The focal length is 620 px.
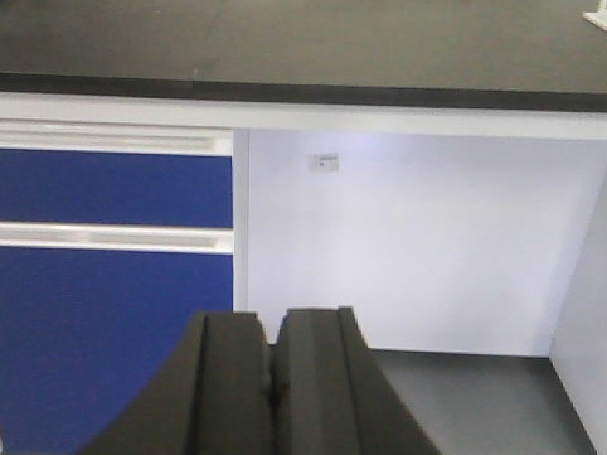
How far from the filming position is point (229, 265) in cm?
84.6

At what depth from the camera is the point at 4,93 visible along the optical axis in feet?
2.281

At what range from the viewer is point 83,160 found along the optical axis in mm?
758

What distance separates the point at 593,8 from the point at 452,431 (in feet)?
2.643

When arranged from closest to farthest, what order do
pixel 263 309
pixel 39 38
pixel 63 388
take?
pixel 39 38 → pixel 63 388 → pixel 263 309

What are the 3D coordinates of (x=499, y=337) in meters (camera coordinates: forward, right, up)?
(1.369, 0.416, -0.232)

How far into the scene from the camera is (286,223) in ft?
3.986

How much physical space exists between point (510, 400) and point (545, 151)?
0.523 m

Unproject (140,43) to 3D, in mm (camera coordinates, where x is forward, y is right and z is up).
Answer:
(790, -211, 239)

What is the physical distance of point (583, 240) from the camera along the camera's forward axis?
1241mm

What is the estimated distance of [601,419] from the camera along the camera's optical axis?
117.9 centimetres

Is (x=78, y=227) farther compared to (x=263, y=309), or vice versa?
(x=263, y=309)

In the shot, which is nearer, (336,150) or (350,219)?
(336,150)

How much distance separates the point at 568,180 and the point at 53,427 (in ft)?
3.251

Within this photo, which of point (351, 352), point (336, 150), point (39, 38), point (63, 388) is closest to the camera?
point (351, 352)

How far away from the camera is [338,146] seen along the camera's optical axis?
1131mm

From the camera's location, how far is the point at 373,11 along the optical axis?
973 millimetres

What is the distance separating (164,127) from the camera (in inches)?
29.02

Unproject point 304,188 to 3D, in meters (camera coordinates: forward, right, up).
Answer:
(1.175, 0.002, 0.074)

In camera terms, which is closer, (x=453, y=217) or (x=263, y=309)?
(x=453, y=217)

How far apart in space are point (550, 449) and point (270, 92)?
3.045 feet

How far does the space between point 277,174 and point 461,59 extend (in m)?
0.461
